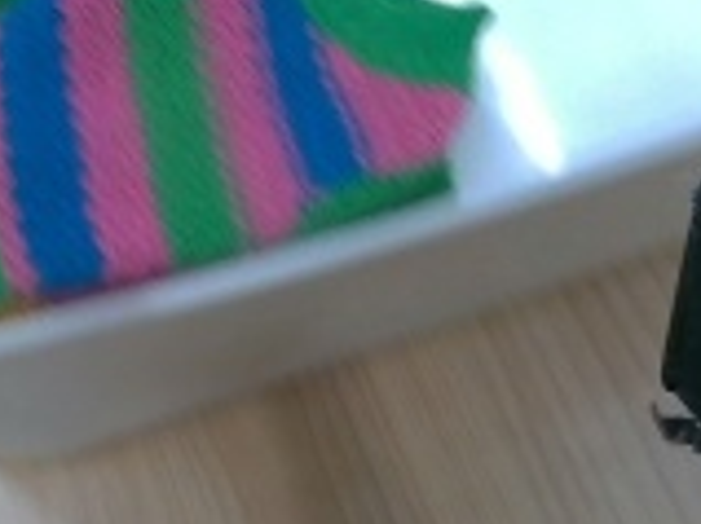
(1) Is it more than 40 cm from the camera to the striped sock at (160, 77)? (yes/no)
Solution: No
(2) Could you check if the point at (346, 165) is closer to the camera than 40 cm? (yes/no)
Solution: Yes
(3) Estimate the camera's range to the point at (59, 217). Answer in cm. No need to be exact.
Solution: 19 cm
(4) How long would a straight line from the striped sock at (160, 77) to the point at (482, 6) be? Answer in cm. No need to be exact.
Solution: 8 cm
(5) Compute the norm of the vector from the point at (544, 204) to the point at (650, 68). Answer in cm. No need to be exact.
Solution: 12 cm
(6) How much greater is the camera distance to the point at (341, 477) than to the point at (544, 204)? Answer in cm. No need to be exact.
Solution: 6 cm
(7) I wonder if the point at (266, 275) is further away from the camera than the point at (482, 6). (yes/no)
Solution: No
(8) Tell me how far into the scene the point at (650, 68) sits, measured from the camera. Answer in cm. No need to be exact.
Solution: 25 cm
